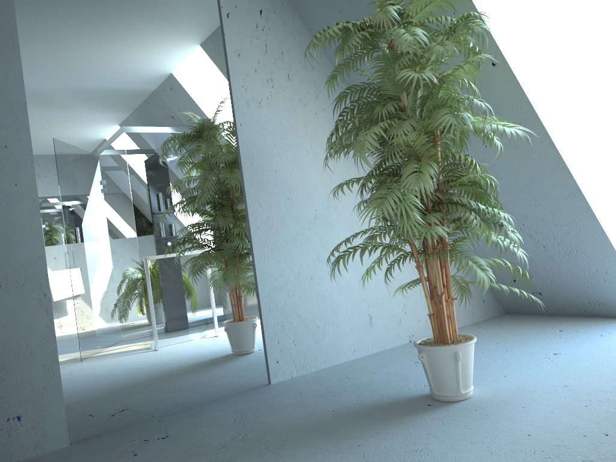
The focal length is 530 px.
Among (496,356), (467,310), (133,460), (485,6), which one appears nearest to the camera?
(133,460)

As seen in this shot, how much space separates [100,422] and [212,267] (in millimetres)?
955

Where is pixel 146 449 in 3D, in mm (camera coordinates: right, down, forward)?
(-698, 944, 2304)

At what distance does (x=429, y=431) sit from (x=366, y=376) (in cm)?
94

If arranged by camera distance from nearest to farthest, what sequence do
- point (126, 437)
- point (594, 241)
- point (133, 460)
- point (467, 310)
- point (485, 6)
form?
1. point (133, 460)
2. point (126, 437)
3. point (485, 6)
4. point (594, 241)
5. point (467, 310)

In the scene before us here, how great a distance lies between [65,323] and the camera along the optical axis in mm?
2553

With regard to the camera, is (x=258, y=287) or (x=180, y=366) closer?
(x=180, y=366)

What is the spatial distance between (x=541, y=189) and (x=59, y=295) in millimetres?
2770

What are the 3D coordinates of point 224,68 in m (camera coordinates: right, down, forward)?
(-0.49, -0.96, 3.16)

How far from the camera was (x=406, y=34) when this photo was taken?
2.17 metres

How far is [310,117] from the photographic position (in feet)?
11.3

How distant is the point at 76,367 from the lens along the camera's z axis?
2.56 metres

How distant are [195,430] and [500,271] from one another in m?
2.60

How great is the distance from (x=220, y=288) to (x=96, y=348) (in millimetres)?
718

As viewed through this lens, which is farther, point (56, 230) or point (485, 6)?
point (485, 6)

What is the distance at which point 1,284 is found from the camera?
241 centimetres

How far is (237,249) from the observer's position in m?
3.10

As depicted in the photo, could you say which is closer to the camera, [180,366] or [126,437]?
[126,437]

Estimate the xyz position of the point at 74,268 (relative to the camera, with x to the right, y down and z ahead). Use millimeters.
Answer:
(-1136, 183, 2601)

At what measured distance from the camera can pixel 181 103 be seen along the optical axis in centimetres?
299

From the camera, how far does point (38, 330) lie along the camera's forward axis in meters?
2.48

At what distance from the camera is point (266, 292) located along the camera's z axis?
3.16 metres

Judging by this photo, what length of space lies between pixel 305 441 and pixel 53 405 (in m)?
1.22
